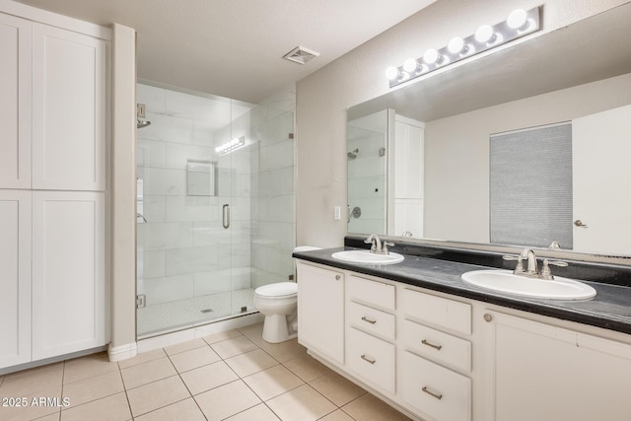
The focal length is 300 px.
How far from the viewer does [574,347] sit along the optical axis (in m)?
0.98

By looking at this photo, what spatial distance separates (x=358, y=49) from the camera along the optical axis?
242cm

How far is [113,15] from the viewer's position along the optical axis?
205 cm

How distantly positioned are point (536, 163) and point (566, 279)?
0.56m

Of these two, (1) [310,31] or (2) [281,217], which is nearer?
(1) [310,31]

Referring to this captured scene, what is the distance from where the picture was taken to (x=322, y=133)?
9.12ft

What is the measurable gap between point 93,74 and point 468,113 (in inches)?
101

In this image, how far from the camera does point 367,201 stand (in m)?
2.41

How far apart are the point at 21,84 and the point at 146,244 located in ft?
5.46

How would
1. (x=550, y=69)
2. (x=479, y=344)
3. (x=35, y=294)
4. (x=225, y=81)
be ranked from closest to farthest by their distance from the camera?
(x=479, y=344)
(x=550, y=69)
(x=35, y=294)
(x=225, y=81)

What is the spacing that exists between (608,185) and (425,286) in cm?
89

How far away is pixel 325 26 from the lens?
214cm

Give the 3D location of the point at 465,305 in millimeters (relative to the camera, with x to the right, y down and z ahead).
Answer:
(619, 390, 1249)

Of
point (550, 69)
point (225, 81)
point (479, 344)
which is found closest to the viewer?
point (479, 344)

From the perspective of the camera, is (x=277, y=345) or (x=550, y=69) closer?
(x=550, y=69)

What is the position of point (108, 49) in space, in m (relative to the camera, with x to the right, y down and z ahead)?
(-1.50, -1.17, 2.21)

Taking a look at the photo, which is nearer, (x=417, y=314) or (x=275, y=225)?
(x=417, y=314)

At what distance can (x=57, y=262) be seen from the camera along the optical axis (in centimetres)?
206

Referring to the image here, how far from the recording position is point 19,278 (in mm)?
1947

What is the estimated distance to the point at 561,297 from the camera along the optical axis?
3.56 ft

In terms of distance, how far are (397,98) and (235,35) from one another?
1.28 meters

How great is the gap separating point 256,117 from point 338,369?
2.79 metres

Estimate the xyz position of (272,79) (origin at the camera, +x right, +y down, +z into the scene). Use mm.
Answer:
(-424, -1295, 2994)
